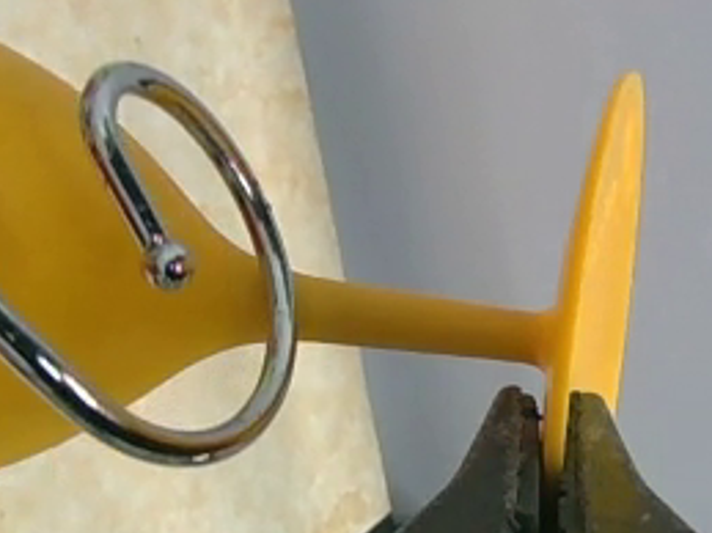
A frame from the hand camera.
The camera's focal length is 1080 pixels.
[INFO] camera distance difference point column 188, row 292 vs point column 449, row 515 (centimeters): 5.7
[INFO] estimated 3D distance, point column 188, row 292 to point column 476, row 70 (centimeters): 66.3
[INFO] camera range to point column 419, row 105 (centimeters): 82.1
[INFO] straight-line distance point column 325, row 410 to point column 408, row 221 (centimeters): 16.7
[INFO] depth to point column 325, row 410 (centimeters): 76.8
